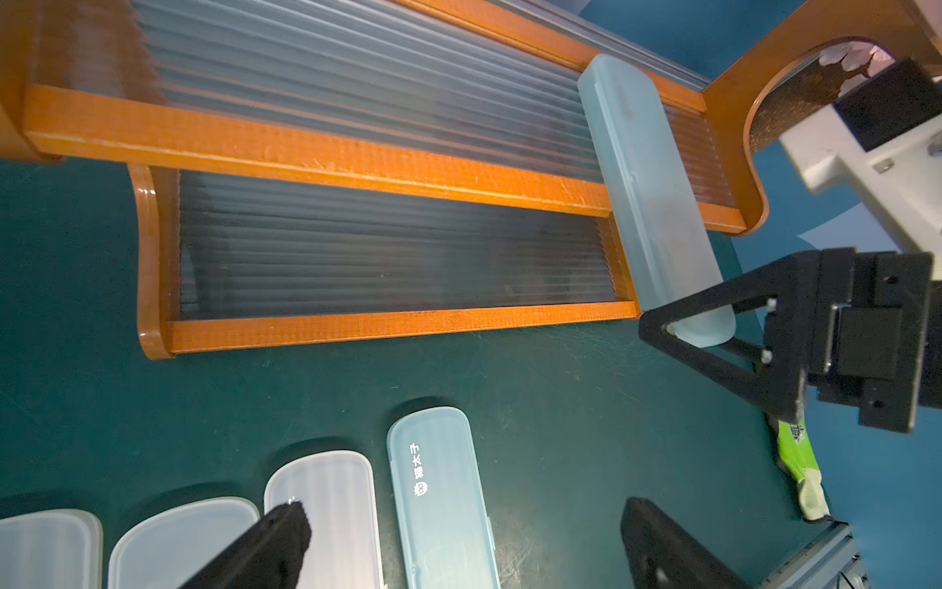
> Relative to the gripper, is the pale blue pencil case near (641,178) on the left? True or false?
False
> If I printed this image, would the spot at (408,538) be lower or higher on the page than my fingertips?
Lower.
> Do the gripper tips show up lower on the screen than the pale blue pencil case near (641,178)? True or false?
True.
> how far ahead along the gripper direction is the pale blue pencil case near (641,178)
Approximately 6.9 inches.
